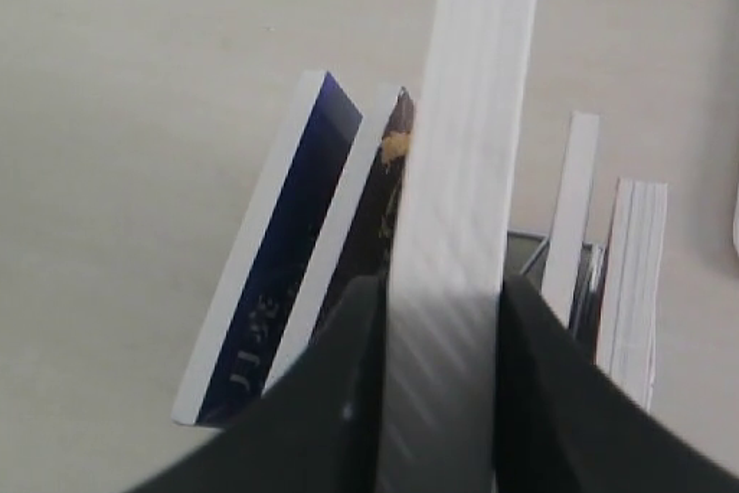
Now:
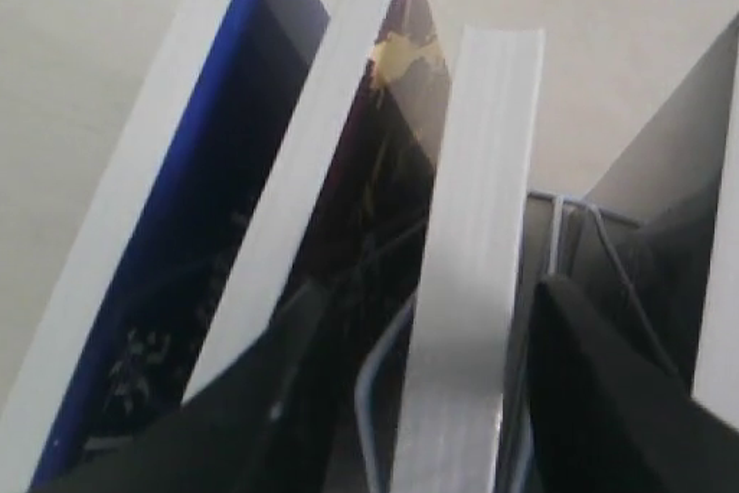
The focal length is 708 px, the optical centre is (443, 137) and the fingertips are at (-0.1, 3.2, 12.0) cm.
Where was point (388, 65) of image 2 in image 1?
[392, 149]
